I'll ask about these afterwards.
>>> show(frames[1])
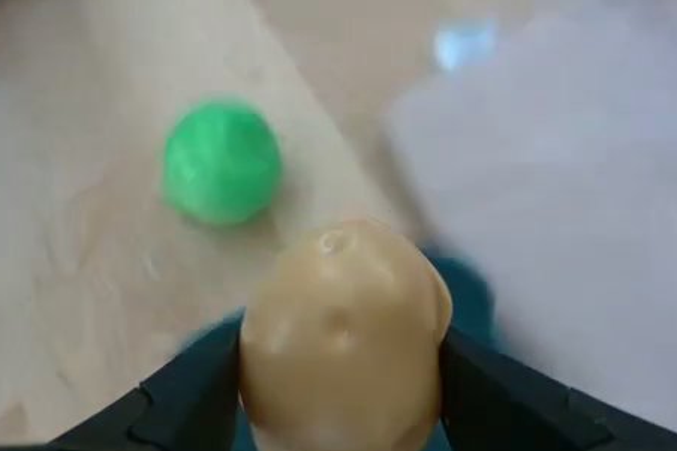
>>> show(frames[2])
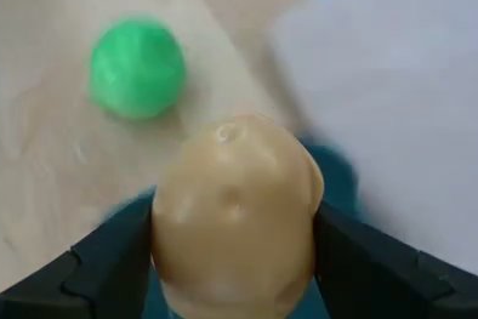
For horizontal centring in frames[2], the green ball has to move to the right.
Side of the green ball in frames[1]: left.
